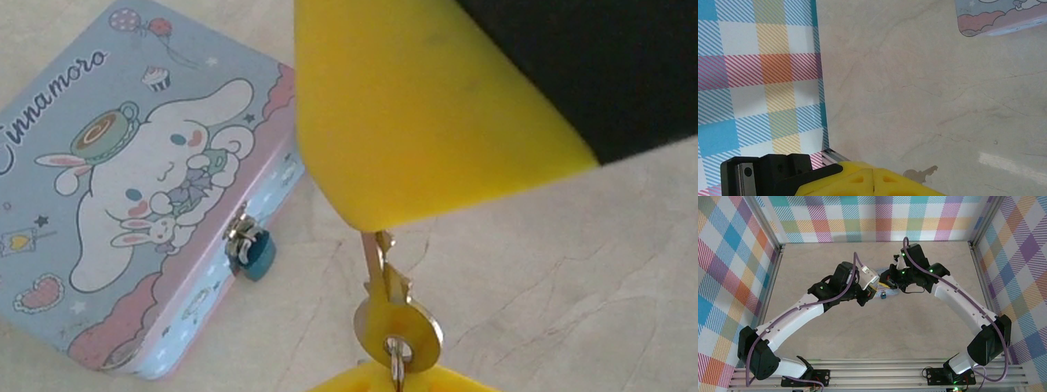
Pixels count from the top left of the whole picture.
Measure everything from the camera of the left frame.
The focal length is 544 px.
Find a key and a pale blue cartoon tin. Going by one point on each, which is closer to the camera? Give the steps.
Key: pixel (397, 332), depth ~ 8.4 cm
Pale blue cartoon tin: pixel (114, 173), depth ~ 26.0 cm
Compare the depths: 8.4 < 26.0
Answer: key
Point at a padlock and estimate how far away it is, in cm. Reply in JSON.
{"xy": [251, 249], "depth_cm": 29.9}
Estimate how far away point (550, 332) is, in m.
0.326
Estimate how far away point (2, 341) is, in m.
0.292
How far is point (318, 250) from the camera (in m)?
0.332
